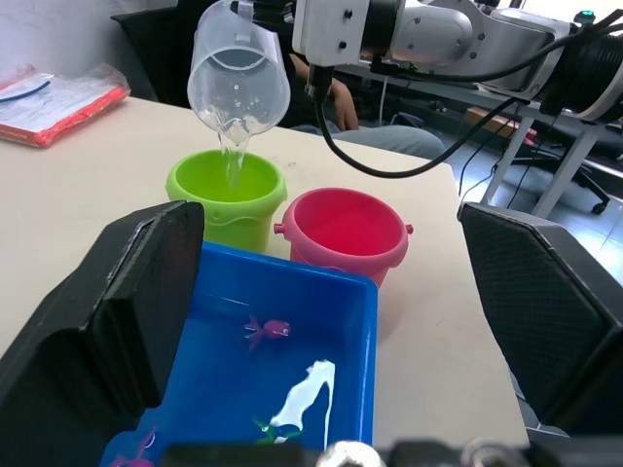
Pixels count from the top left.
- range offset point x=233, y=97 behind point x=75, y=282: 28 centimeters
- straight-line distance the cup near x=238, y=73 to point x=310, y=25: 10 centimeters
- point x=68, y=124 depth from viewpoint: 60 centimeters
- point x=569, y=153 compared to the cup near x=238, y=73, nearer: The cup near x=238, y=73
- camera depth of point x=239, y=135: 36 centimeters
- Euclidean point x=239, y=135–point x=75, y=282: 32 centimeters
